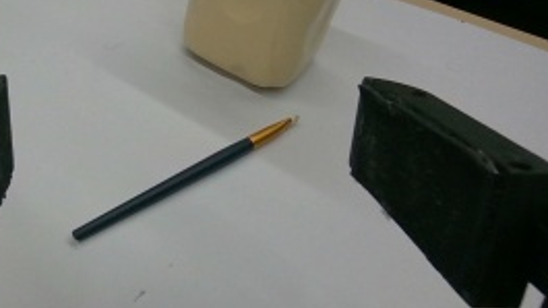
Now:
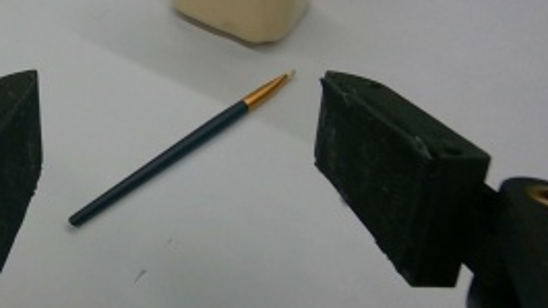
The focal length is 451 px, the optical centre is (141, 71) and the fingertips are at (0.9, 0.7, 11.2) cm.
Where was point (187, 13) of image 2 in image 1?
[197, 53]
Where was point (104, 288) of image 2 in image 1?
[102, 305]
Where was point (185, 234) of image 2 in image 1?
[186, 259]
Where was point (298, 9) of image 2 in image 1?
[304, 59]
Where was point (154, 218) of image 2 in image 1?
[156, 240]
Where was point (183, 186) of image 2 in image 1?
[187, 213]
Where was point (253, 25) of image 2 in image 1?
[260, 69]
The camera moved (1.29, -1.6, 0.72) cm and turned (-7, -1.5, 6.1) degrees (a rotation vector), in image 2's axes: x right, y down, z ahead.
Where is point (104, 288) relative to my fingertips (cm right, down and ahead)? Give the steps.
Match in image 1: (102, 305)
Lens distortion: small
With the camera's turn undone = (102, 305) rotated by (7, 1.5, -6.1) degrees = (136, 241)
Disparity in y = 241 - 288 = -47 px
Pixels from centre = 241 - 71 = 170 px
Depth = (focal length * move down - pixels from centre * move ahead) / disparity = (451 * (-1.6) - 170 * 0.72) / (-47) = (-721.6 - 122.4) / (-47) = -844 / (-47) = 18.0 cm
Right of the camera = (x - centre x) * depth / focal length = (104 - 141) * 18.0 / 451 = -1.5 cm
Down from the camera = (y - centre y) * depth / focal length = (288 - 71) * 18.0 / 451 = 8.7 cm
Offset = (right, down, depth) - fingertips = (-1.5, 8.7, 18.0) - (0.9, 0.7, 11.2) = (-2.4, 8.0, 6.8) cm
Is that point where the fingertips would close? no
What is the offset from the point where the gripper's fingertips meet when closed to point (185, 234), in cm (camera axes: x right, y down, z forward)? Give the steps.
Match in image 1: (186, 259)
Lens distortion: small
With the camera's turn undone = (186, 259) rotated by (7, 1.5, -6.1) degrees = (212, 192)
Disparity in y = 192 - 234 = -42 px
Pixels from centre = 192 - 71 = 121 px
Depth = (focal length * move down - pixels from centre * move ahead) / disparity = (451 * (-1.6) - 121 * 0.72) / (-42) = (-721.6 - 87.12) / (-42) = -808.72 / (-42) = 19.3 cm
Right of the camera = (x - centre x) * depth / focal length = (185 - 141) * 19.3 / 451 = 1.9 cm
Down from the camera = (y - centre y) * depth / focal length = (234 - 71) * 19.3 / 451 = 7.0 cm
Offset = (right, down, depth) - fingertips = (1.9, 7.0, 19.3) - (0.9, 0.7, 11.2) = (1.0, 6.3, 8.1) cm
Is that point where the fingertips would close? no
